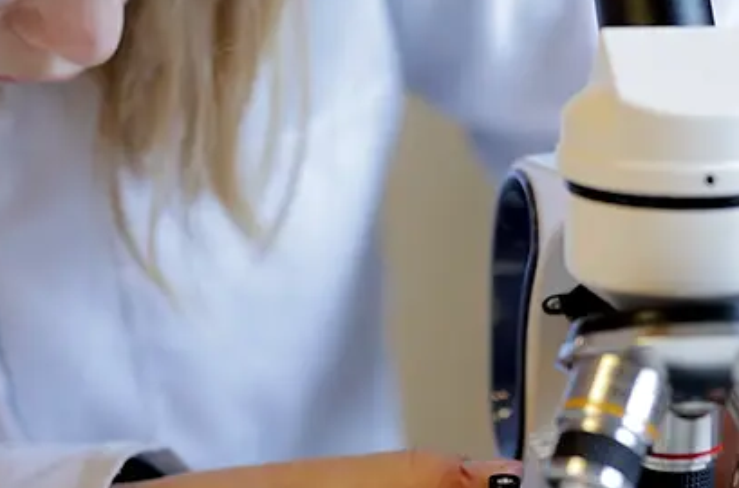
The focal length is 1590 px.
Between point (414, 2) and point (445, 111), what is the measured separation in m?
0.10

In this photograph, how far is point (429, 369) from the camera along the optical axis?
4.41 ft

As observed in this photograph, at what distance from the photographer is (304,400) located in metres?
0.89

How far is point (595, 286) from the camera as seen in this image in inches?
16.4

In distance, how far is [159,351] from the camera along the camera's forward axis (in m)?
0.83

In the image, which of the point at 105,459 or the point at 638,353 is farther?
the point at 105,459

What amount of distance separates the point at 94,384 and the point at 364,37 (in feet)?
0.75

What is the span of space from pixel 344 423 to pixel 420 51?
22 centimetres

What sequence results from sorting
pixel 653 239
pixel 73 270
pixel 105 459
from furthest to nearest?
pixel 73 270 → pixel 105 459 → pixel 653 239

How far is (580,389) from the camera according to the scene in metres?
0.39

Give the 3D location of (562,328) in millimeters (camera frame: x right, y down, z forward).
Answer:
(71, 31, 580)

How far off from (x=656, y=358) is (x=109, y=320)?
46cm

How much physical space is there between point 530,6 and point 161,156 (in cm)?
21

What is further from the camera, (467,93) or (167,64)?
(467,93)

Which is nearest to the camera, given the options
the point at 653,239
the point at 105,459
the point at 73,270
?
the point at 653,239

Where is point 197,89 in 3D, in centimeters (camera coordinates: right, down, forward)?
(-8, -7, 75)

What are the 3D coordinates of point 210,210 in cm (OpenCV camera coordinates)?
(-8, -2, 81)

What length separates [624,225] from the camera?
1.31 ft

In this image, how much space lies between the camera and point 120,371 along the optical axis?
0.82 m

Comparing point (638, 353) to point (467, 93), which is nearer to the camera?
point (638, 353)

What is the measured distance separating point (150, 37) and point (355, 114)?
0.16 meters

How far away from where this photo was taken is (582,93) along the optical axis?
0.42 metres

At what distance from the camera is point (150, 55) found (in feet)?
2.40
